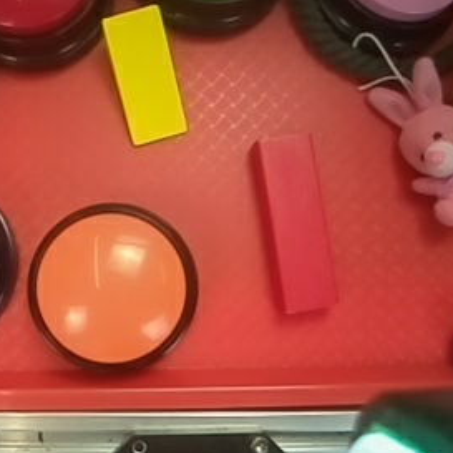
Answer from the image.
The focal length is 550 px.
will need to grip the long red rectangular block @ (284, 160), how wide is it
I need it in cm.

3.0 centimetres, roughly.

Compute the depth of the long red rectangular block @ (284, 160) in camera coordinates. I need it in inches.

That's 11.1 inches.

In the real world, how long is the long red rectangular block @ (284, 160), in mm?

Around 90 millimetres, longest side.

